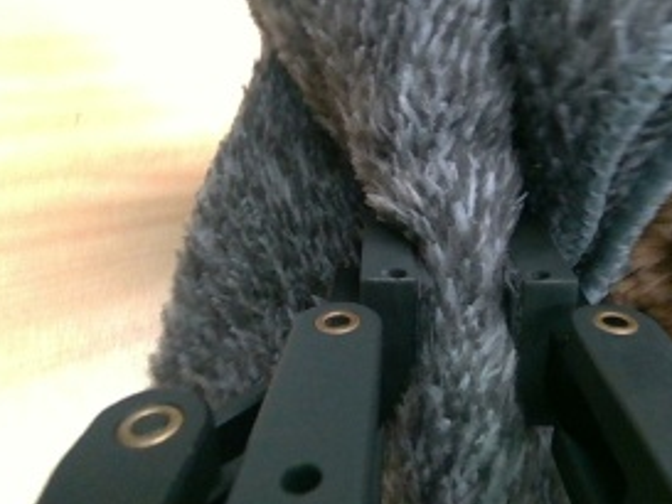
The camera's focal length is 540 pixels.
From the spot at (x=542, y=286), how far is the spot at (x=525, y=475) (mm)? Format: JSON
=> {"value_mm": 29}
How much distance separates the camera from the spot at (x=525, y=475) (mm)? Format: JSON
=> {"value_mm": 77}
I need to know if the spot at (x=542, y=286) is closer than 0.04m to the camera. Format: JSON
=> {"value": false}
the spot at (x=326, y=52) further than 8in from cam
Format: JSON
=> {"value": false}
